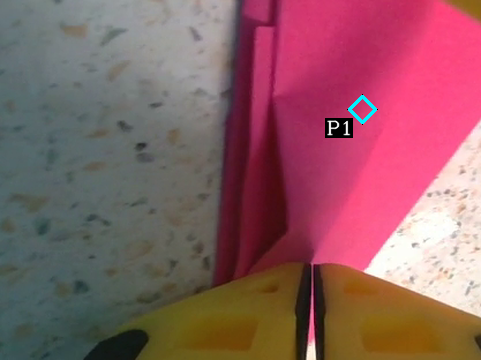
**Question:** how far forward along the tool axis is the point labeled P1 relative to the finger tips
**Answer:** 1.5 centimeters

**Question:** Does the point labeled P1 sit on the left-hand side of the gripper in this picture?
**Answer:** no

